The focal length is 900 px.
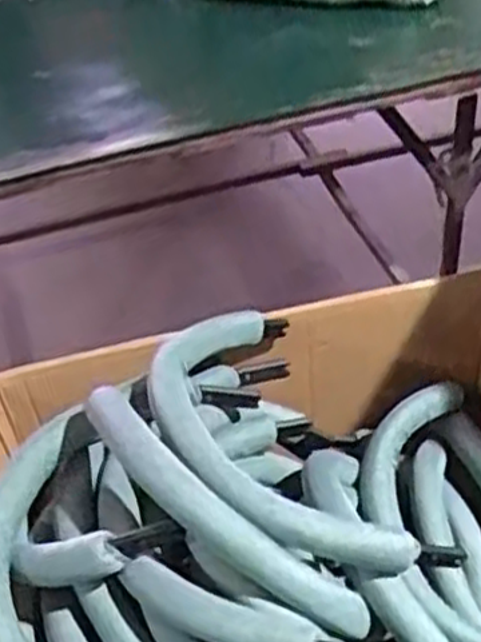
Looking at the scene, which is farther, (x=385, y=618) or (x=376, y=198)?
(x=376, y=198)

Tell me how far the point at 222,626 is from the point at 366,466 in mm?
355

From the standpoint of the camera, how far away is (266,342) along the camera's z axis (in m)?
1.194

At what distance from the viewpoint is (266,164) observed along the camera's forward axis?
1.959 meters

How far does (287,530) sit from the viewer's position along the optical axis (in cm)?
87.3

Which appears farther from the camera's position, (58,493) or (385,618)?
(58,493)

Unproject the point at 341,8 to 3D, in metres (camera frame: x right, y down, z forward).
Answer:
(0.146, -0.433, 1.391)

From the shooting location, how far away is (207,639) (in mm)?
869

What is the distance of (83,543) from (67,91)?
765 mm

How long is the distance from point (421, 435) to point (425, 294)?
0.627ft

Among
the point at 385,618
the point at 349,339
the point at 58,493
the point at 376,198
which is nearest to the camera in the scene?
the point at 385,618

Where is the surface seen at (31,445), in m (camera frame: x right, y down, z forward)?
(-0.234, 0.140, 1.003)

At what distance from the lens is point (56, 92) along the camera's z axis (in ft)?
4.741

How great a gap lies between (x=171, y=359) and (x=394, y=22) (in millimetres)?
676

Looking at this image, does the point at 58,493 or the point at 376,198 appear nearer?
the point at 58,493

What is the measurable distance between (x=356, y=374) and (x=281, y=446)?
19.6 centimetres

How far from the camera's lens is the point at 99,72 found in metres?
1.444

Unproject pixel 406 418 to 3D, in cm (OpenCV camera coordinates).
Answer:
(22.3, 13.2, 119.6)

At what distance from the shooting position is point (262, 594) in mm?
883

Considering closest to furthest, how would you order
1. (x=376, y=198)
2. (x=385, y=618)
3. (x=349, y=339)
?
(x=385, y=618)
(x=349, y=339)
(x=376, y=198)

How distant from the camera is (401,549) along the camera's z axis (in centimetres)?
88.7

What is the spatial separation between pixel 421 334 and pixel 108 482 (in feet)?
1.648

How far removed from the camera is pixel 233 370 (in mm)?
1185
